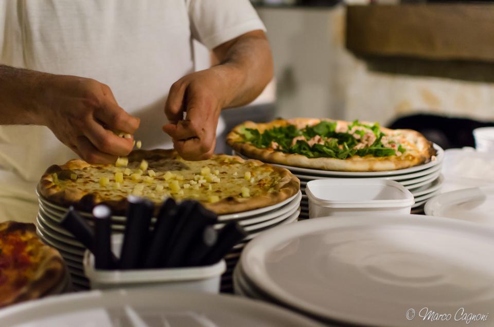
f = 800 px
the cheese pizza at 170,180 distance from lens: 103.5 centimeters.
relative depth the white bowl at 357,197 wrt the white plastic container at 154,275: 29.7 centimeters.
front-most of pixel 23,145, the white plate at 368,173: The white plate at 368,173.
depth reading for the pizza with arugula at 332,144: 122.1 centimeters.
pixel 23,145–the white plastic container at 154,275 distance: 70.9 centimeters.
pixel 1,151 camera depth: 137.6 centimeters.
